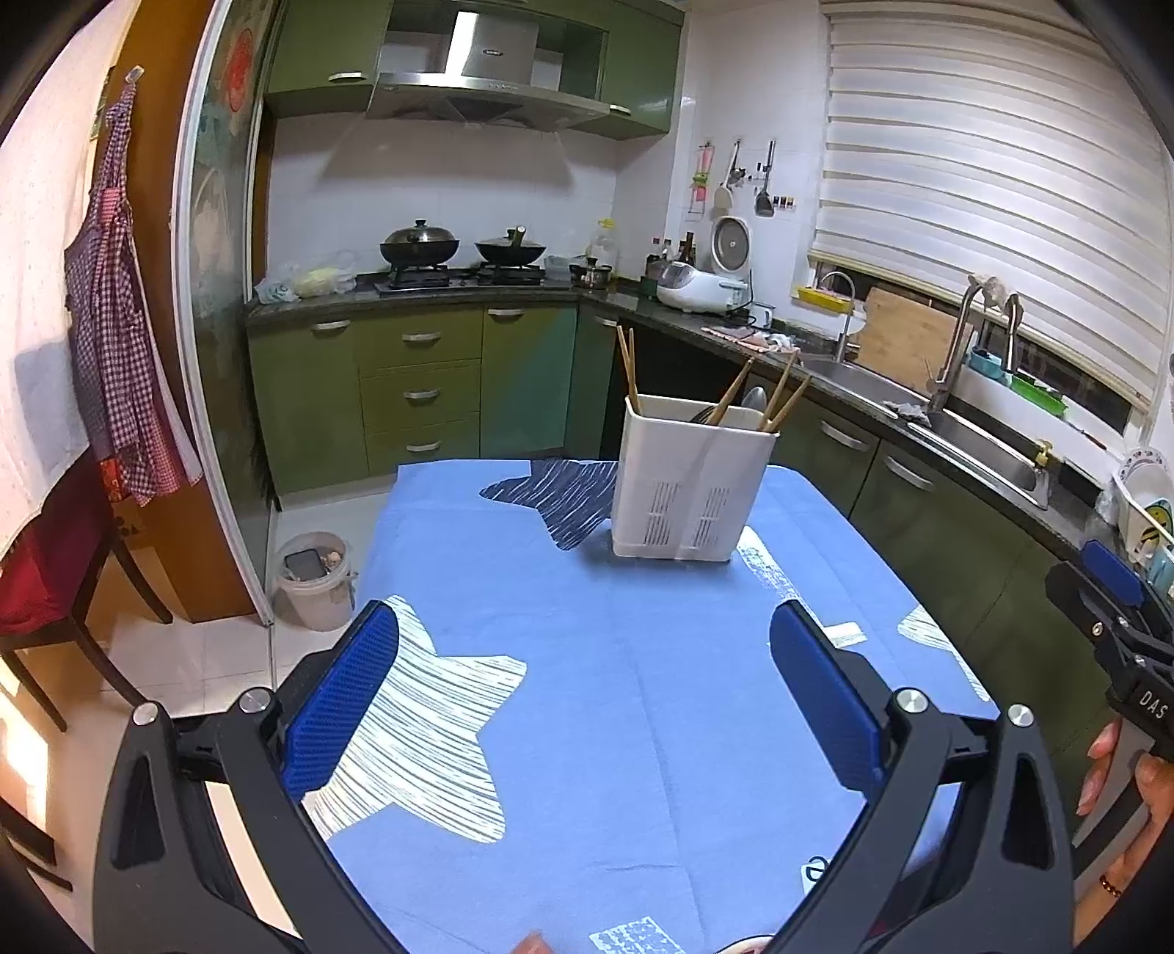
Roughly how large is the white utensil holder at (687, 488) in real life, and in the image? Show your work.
True span ≈ 16.5 cm
Edges: (683, 559), (704, 403)
Apparent span = √((704 - 683)² + (559 - 403)²) = 157 px
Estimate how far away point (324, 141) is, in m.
1.29
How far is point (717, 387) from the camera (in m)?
1.21
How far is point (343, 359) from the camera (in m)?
1.39
